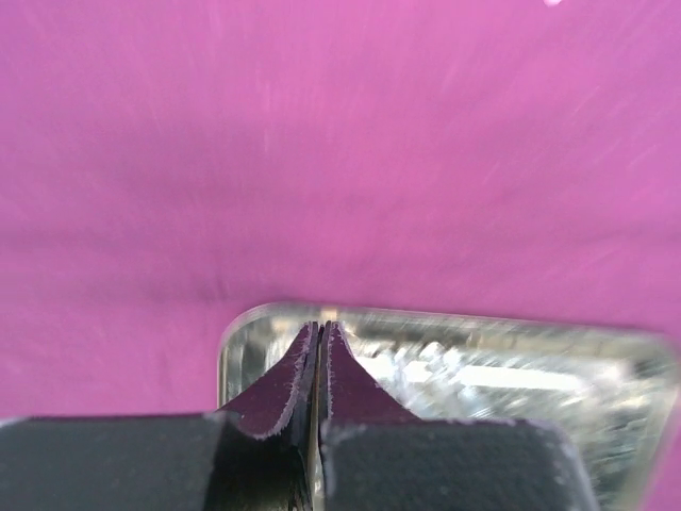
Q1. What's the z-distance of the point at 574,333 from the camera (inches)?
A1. 8.3 in

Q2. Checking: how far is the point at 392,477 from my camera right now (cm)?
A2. 3.1 cm

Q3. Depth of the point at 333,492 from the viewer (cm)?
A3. 3.1 cm

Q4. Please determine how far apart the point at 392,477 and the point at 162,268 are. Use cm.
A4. 19.1 cm

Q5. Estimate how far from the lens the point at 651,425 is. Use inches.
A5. 9.0 in

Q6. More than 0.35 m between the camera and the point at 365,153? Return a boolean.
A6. false

